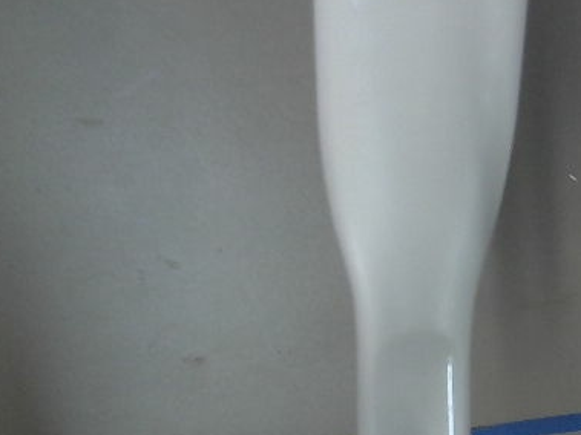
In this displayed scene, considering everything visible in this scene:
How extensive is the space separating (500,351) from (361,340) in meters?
0.18

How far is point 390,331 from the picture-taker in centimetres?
14.1

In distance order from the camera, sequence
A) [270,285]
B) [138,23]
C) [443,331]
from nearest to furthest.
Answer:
[443,331], [138,23], [270,285]

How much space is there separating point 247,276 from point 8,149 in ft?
0.34

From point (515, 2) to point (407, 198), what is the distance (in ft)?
0.15

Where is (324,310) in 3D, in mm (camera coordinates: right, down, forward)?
(14, 39, 298)

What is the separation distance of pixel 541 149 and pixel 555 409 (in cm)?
12.2

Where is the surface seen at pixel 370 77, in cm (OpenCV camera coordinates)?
(1.6, -2.7, 13.8)

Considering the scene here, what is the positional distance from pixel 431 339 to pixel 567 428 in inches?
8.31

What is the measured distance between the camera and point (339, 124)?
0.471 feet

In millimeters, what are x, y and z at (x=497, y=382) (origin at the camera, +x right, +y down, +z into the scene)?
(92, 73, 305)

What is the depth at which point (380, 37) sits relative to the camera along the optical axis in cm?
13.6

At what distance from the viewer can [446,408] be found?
0.14 metres

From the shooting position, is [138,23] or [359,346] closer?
[359,346]

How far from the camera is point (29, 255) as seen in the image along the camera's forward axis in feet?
0.97

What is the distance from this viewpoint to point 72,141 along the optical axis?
27.9 cm

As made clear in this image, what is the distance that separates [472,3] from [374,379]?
0.251 ft

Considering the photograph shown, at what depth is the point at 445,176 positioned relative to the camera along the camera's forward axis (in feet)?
0.45

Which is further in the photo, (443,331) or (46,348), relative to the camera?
(46,348)

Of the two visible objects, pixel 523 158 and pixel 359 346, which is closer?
pixel 359 346

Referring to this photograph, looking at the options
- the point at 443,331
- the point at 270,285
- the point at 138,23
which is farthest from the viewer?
the point at 270,285

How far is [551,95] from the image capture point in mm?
265

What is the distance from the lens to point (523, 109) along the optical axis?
0.27 m
